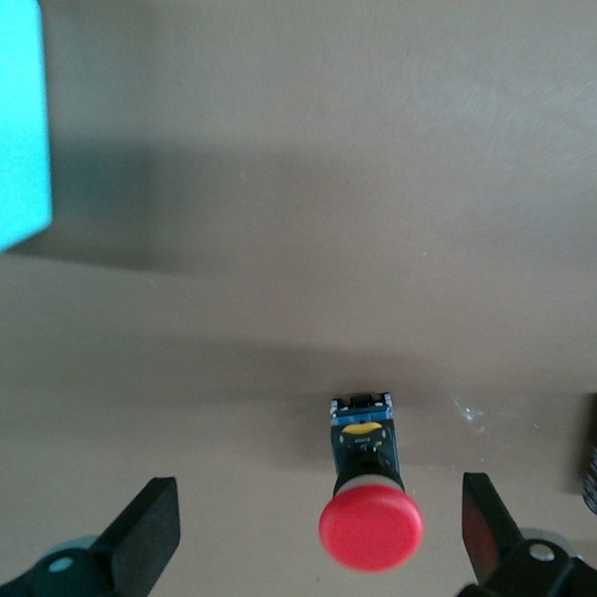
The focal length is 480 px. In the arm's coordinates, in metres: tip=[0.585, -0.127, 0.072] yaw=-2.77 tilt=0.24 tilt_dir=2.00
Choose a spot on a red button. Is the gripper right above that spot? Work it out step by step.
Red button: at (368, 527)
Spot straight below the gripper: (329, 379)
Error right in the image ≈ 0.016 m
Error up in the image ≈ -0.019 m
Image right, in the arm's axes = (cos(yaw), sin(yaw)) = (cos(-2.77), sin(-2.77)) = (-0.932, -0.363)
Image up, in the arm's axes = (-sin(yaw), cos(yaw)) = (0.363, -0.932)
Move = error right × image right + error up × image up = 0.016 × (-0.932, -0.363) + (-0.019) × (0.363, -0.932) = (-0.022, 0.012) m
New position = tip + move = (0.585, -0.127) + (-0.022, 0.012) = (0.563, -0.115) m
Length of the move = √((-0.022)² + 0.012²) = 0.025 m
Lined up (within 0.02 m)? 0.025 ≥ 0.02, so no
